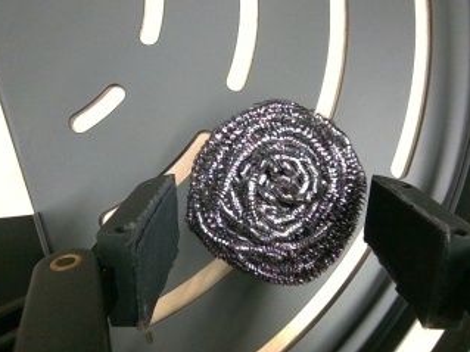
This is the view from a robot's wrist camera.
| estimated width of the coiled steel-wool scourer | 4.6 cm |
